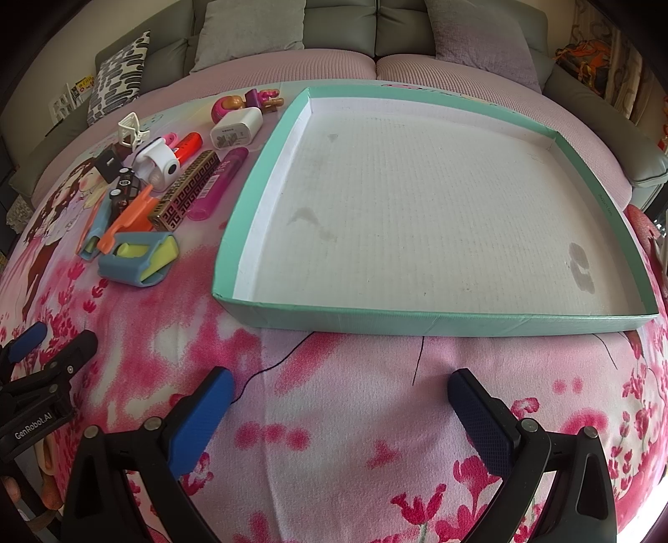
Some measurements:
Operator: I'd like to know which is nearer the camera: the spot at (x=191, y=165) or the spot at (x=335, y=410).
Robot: the spot at (x=335, y=410)
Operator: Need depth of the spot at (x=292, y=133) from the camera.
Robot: about 17.8cm
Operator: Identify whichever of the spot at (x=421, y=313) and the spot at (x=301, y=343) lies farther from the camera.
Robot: the spot at (x=301, y=343)
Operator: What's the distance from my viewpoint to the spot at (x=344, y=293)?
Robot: about 12.3cm
